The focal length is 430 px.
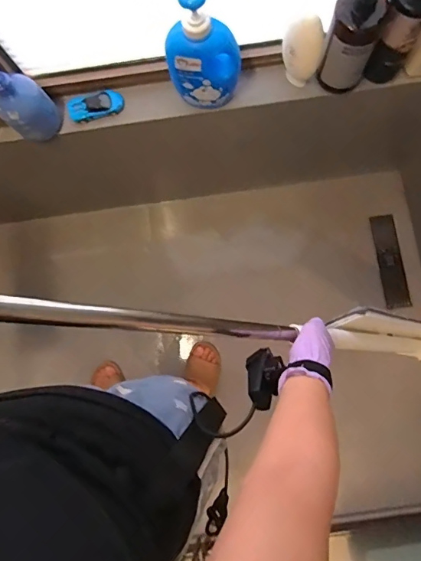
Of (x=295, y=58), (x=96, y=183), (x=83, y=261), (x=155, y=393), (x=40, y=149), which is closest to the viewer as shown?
(x=155, y=393)

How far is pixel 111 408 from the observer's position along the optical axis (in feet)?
1.401

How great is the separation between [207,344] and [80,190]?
0.588m

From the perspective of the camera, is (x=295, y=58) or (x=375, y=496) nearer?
(x=295, y=58)

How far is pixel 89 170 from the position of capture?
3.705 ft

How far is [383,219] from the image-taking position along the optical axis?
1.401 meters

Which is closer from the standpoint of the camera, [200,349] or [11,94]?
[11,94]

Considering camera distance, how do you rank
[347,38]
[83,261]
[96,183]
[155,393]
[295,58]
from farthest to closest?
1. [83,261]
2. [96,183]
3. [295,58]
4. [347,38]
5. [155,393]

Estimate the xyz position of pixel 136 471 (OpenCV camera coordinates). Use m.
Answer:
(-0.061, 0.158, 0.367)

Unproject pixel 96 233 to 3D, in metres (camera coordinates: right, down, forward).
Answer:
(-0.485, -0.201, 1.843)

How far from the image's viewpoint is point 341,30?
2.278ft

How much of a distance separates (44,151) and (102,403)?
762 millimetres

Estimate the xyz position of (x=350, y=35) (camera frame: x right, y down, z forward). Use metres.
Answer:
(0.236, -0.415, 0.697)

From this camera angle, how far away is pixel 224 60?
743mm

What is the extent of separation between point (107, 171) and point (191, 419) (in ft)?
2.677

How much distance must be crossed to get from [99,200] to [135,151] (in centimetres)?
27.2

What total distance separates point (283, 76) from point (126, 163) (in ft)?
1.514

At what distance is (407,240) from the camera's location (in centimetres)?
138.7

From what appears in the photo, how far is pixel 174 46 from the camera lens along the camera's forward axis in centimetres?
70.7

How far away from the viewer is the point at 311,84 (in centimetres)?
88.0

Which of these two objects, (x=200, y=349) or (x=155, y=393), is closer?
(x=155, y=393)

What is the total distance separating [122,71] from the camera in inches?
33.70

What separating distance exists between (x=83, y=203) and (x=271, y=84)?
66.6cm
